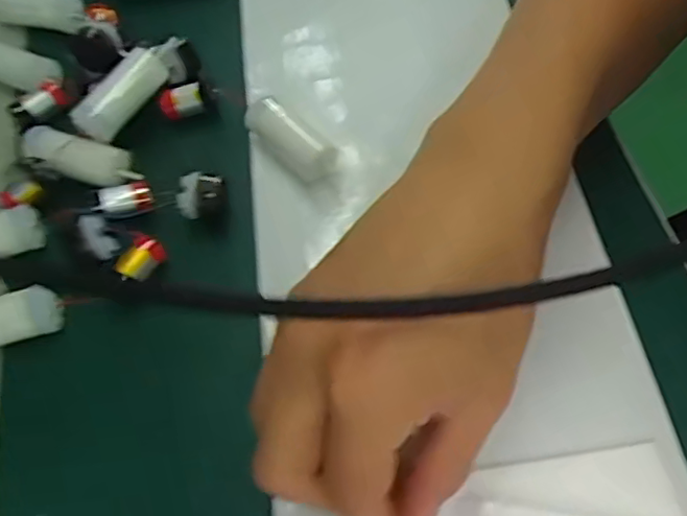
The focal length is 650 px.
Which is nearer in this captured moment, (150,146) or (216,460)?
(216,460)

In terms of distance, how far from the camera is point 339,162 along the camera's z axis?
30.6cm

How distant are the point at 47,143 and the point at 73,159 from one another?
0.048 ft

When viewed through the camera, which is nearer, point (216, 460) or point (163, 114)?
point (216, 460)

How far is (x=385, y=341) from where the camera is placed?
0.171m

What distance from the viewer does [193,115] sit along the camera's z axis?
33.7 centimetres

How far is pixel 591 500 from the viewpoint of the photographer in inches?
9.04

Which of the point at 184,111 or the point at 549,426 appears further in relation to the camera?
the point at 184,111

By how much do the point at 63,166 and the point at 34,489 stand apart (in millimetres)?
152

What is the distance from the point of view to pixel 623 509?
0.744 feet

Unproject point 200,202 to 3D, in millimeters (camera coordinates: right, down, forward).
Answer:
(-64, -25, 293)

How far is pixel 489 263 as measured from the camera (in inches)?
7.27

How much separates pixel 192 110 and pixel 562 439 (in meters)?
0.235

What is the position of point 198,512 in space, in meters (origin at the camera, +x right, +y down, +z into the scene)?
(-0.051, 0.090, 0.228)

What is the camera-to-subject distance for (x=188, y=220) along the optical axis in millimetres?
299

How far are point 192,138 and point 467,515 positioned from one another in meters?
0.223

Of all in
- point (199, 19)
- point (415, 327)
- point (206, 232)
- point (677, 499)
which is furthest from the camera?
point (199, 19)

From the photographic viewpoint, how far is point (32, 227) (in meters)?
0.297

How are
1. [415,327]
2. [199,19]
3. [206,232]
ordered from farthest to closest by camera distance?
[199,19] > [206,232] > [415,327]

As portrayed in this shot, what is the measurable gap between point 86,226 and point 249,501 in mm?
142

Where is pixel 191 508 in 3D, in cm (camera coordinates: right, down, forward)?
(-5.4, 8.9, 22.9)

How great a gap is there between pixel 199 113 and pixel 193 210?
0.068 m

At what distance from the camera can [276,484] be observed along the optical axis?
0.662 ft
